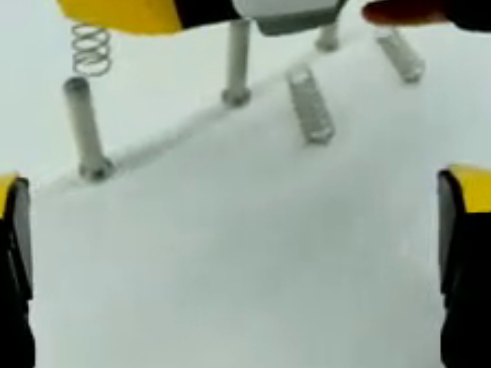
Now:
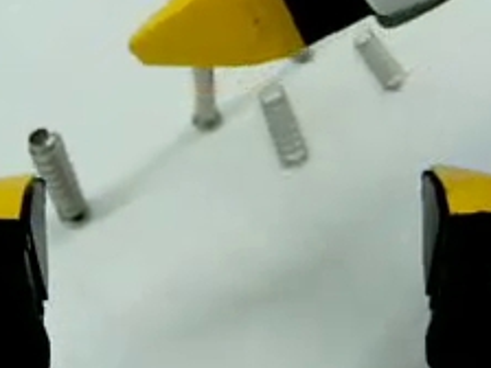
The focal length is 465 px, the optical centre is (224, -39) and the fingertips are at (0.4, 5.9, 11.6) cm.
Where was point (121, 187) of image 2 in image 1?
[145, 149]
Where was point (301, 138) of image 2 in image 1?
[327, 118]
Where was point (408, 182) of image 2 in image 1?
[425, 171]
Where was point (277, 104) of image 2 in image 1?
[304, 85]
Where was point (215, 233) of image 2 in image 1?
[239, 200]
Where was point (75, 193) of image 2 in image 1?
[96, 150]
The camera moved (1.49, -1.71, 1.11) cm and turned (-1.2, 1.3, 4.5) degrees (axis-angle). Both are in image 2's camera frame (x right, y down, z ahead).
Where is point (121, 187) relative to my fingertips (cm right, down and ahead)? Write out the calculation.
Same point in image 1: (145, 149)
Lens distortion: too large to triangulate
Depth ≈ 21.1 cm
Right of the camera ≈ -5.2 cm
Down from the camera ≈ 11.4 cm
Offset = (right, down, depth) − fingertips = (-5.2, 11.4, 21.1) − (0.4, 5.9, 11.6) = (-5.6, 5.5, 9.5) cm
Would the fingertips close on that exact spot? no
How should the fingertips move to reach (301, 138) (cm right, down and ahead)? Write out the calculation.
Same point in image 1: (327, 118)
Lens distortion: significant, but it mostly cancels in the depth
Corrected for the turn = (327, 118) rotated by (1.2, -1.3, -4.5) degrees = (327, 98)
Parallax in y = 98 − 138 = -40 px
Pixels from centre = 98 − (-39) = 137 px
Depth = (focal length × move down − pixels from centre × move ahead) / parallax = (465 × (-1.71) − 137 × 1.11) / (-40) = (-795.15 − 152.07) / (-40) = -947.22 / (-40) = 23.7 cm
Right of the camera ≈ 4.2 cm
Down from the camera ≈ 9.6 cm
Offset = (right, down, depth) − fingertips = (4.2, 9.6, 23.7) − (0.4, 5.9, 11.6) = (3.8, 3.7, 12.1) cm
Would the fingertips close on that exact spot? no
